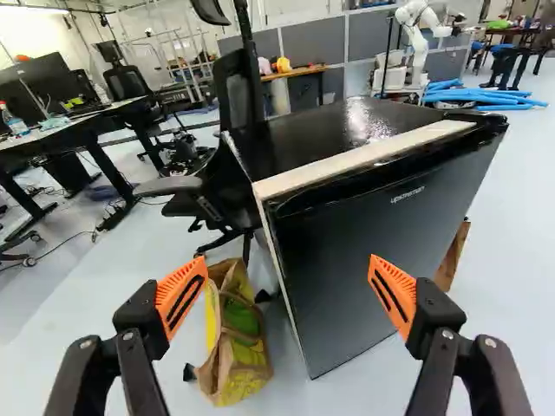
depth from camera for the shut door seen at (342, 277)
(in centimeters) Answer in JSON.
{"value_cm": 41.0}
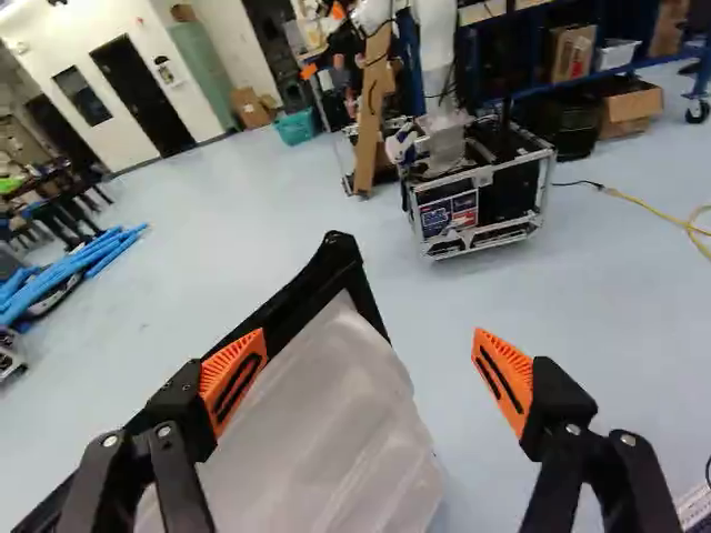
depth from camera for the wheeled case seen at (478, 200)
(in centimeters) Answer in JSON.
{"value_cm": 111.7}
